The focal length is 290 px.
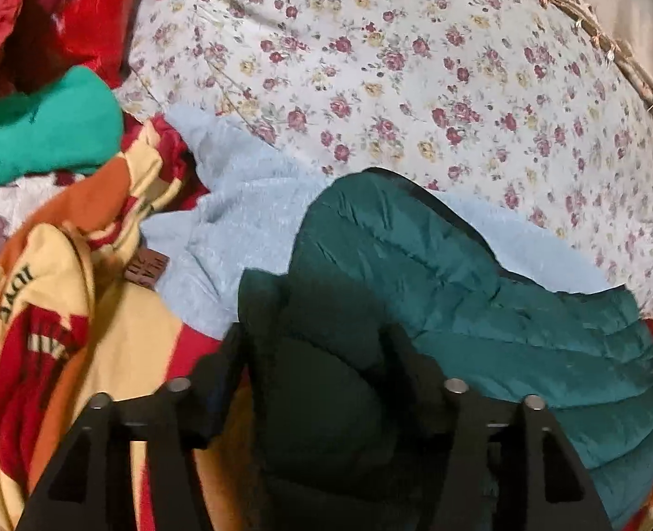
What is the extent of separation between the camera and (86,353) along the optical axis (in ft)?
0.470

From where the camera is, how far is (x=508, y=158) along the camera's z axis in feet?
1.061

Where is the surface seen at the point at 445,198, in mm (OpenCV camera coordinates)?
(142, -78, 313)

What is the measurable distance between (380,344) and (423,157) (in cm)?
29.2

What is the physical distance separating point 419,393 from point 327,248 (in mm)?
87

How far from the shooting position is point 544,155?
32.0 centimetres

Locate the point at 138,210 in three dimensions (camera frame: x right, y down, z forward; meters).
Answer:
(-0.174, -0.051, 0.222)

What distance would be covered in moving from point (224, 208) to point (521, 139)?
40.7 cm

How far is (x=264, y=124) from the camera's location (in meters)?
0.320

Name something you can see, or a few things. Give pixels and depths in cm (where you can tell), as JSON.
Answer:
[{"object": "bright green garment", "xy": [40, 139]}, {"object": "floral bedspread", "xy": [412, 73], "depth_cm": 31.3}, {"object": "light blue fleece garment", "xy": [244, 217], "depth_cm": 27.1}, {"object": "red jacket", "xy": [63, 18]}, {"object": "dark green quilted puffer jacket", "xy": [481, 283]}]

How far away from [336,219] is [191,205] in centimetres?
19.1

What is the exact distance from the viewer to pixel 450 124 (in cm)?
31.9

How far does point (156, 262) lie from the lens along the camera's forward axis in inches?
8.37

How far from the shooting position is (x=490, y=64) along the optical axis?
283 millimetres

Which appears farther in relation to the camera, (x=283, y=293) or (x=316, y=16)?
(x=316, y=16)

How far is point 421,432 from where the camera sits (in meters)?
0.063

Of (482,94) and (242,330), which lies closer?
(242,330)

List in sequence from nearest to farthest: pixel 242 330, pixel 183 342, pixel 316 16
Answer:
pixel 242 330
pixel 183 342
pixel 316 16
